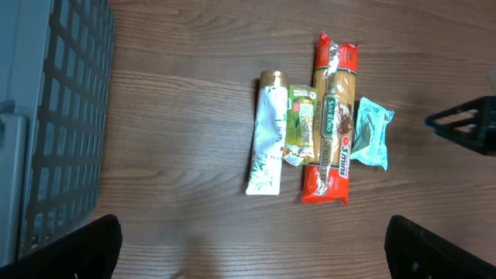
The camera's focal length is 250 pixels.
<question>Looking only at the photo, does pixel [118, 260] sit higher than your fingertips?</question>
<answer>No.</answer>
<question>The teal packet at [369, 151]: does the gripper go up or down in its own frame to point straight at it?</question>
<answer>It's down.</answer>
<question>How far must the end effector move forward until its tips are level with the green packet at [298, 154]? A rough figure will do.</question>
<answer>Close to 30 cm.</answer>
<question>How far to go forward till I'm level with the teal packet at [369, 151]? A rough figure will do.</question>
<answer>Approx. 34 cm.</answer>
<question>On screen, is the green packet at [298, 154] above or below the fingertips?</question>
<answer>The green packet at [298, 154] appears above the fingertips in the photo.</answer>
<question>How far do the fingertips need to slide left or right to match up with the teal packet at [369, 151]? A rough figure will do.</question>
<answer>Should be 22 cm right.</answer>
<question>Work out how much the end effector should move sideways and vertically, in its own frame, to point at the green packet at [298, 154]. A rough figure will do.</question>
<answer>Go 8 cm right and 14 cm down.</answer>
